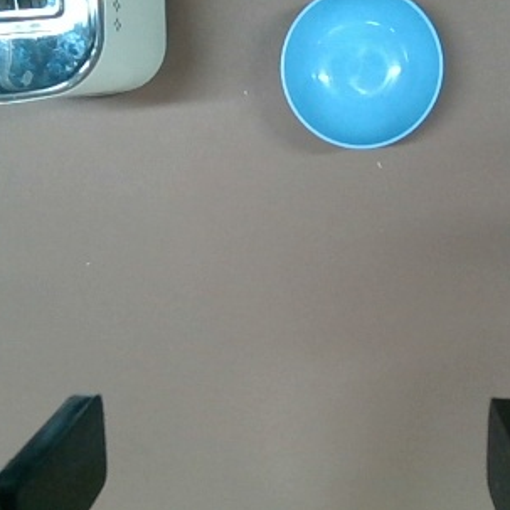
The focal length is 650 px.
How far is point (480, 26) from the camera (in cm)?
58.5
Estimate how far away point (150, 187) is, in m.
0.614
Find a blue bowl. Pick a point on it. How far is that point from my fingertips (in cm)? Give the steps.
Where the fingertips would meet: pixel (295, 437), depth ~ 16.4 cm
Blue bowl: pixel (362, 64), depth ~ 58.0 cm
Ahead = object depth - fingertip depth = 58.0 - 16.4 = 41.6 cm
Right of the fingertips ~ 3.3 cm
Down from the fingertips ~ -17.4 cm
Total distance = sqrt(ahead**2 + right**2 + down**2) = sqrt(41.6**2 + 3.3**2 + (-17.4)**2) = 45.2 cm
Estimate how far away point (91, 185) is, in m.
0.615
